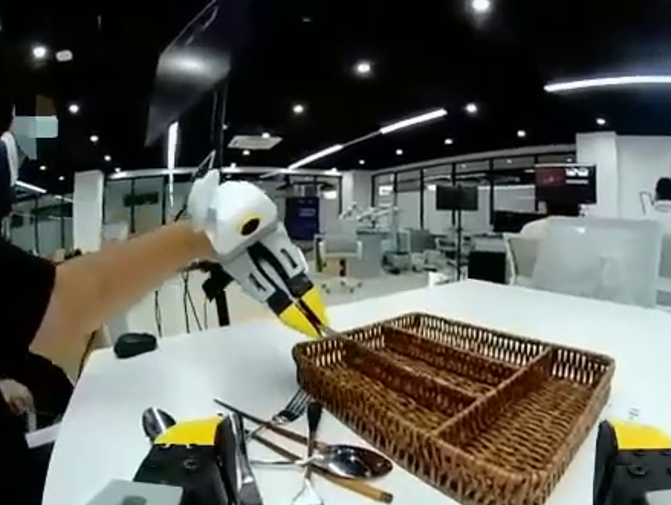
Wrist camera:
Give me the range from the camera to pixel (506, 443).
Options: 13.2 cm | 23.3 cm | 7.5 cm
23.3 cm
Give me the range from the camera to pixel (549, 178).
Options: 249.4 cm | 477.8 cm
249.4 cm
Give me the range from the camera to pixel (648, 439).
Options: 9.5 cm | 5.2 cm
5.2 cm
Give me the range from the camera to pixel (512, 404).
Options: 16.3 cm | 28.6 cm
28.6 cm
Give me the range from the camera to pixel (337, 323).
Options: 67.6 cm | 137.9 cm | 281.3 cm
67.6 cm
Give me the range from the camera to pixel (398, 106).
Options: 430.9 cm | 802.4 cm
430.9 cm
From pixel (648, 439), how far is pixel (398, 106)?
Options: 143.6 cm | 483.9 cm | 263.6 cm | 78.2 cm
483.9 cm
